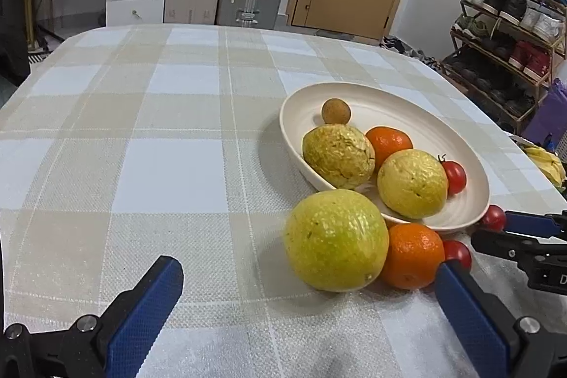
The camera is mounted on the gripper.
- If the gripper ignored the item closer to the image's top edge, which of the small brown fruit at (336,112) or the wrinkled yellow-green fruit at (336,241) would it pick?
A: the small brown fruit
B: the wrinkled yellow-green fruit
- B
- A robot ignoring depth compares the image sizes of the small brown fruit at (336,112) and the wrinkled yellow-green fruit at (336,241). Would it underestimate or overestimate the true size of the small brown fruit at (336,112) relative to the wrinkled yellow-green fruit at (336,241)?
A: underestimate
B: overestimate
- A
